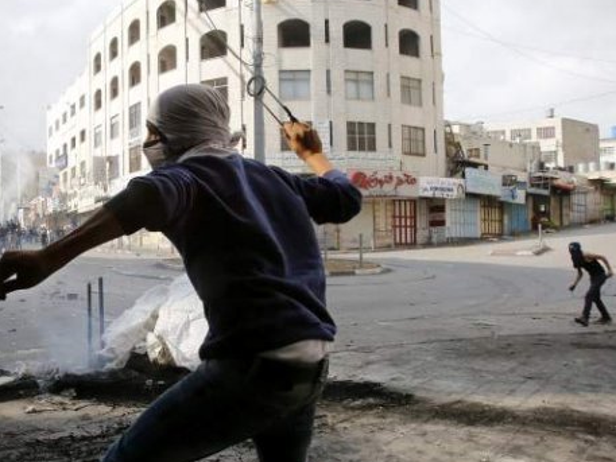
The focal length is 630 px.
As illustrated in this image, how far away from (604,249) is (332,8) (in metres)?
18.7

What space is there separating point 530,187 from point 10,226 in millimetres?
34060

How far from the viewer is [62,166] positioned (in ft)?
189

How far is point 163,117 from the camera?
174cm

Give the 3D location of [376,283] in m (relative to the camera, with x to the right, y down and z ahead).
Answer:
(1.69, 1.35, 16.37)

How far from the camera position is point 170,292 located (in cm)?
533

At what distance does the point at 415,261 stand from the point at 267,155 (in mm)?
11886

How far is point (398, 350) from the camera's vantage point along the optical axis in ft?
22.2

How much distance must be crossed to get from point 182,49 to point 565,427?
3512cm

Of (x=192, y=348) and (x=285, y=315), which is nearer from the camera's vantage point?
(x=285, y=315)

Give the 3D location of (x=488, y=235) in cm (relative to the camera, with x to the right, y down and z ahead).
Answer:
(1102, 31, 4124)

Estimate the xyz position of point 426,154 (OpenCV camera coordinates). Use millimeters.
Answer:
(6609, -4372, 37695)

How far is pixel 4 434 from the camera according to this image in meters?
3.54

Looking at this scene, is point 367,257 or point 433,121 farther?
point 433,121

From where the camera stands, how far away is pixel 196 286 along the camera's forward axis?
163cm

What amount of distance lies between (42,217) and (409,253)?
168 ft

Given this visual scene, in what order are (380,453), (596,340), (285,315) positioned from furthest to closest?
(596,340) > (380,453) > (285,315)

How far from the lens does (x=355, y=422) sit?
407 cm

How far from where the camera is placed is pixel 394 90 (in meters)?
36.4

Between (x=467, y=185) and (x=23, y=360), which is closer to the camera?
(x=23, y=360)

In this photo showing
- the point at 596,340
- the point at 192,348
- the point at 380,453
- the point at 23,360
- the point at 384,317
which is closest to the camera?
the point at 380,453

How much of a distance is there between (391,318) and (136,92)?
34063 millimetres

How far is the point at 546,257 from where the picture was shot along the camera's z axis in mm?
23802
